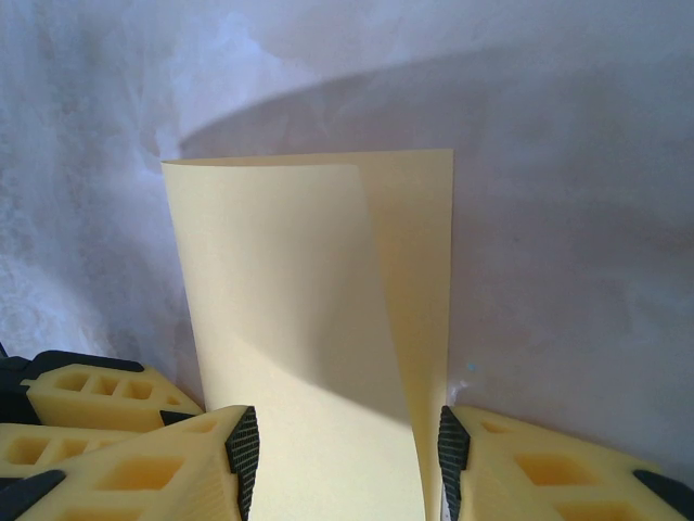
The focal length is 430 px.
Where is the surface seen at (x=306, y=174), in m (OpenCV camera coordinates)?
(-0.010, -0.021, 0.100)

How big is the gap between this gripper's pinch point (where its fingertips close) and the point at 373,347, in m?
0.019

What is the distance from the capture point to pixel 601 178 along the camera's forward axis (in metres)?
0.067

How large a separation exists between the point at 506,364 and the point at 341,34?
0.077m

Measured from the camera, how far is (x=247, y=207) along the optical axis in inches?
4.57

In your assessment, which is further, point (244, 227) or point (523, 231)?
point (244, 227)

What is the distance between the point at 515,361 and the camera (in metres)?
0.082

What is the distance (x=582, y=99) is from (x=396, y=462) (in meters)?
0.089

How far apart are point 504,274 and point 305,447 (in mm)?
85

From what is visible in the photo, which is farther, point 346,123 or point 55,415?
point 55,415

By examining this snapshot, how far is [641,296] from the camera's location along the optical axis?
66 millimetres

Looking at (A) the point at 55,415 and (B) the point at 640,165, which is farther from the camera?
(A) the point at 55,415

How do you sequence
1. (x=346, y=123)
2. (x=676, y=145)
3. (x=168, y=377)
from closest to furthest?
(x=676, y=145), (x=346, y=123), (x=168, y=377)

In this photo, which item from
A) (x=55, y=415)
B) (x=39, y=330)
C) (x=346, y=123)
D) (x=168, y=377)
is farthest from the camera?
(x=39, y=330)

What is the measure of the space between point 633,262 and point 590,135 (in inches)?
0.83

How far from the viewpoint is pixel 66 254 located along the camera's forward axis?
23.5 cm

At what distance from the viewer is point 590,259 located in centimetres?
7.0

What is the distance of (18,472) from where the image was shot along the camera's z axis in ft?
0.400

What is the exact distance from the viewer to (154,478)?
72 millimetres

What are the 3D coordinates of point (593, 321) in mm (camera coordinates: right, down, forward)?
(42, 10, 72)

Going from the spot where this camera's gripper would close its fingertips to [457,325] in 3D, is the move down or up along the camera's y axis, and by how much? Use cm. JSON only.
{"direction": "up", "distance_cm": 2.3}

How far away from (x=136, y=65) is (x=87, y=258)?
112mm

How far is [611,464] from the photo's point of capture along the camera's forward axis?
2.55 inches

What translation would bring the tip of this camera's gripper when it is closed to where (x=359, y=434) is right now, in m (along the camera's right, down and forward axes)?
(0.003, 0.010, 0.020)

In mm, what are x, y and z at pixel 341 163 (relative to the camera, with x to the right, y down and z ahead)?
(-1, -24, 99)

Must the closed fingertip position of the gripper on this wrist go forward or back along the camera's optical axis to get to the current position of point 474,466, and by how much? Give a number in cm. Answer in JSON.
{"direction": "back", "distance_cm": 2.3}

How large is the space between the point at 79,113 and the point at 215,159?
102 millimetres
